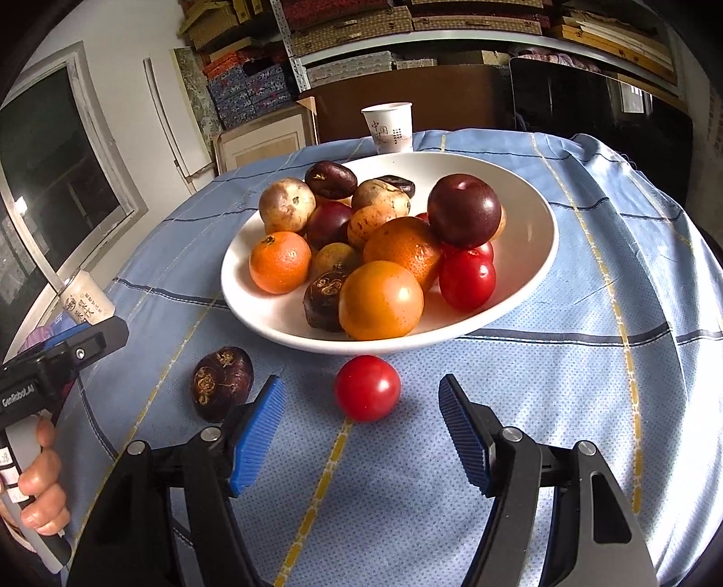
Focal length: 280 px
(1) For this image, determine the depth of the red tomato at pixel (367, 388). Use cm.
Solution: About 11.5cm from the camera.
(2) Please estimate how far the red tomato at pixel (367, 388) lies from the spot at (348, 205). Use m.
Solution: 0.140m or so.
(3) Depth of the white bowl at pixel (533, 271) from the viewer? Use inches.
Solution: About 4.8in from the camera.
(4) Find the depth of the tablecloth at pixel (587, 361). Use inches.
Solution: Its depth is about 4.6in.
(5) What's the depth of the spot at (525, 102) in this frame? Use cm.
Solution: That's 68.9cm.
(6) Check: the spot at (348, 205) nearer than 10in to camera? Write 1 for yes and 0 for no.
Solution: 1
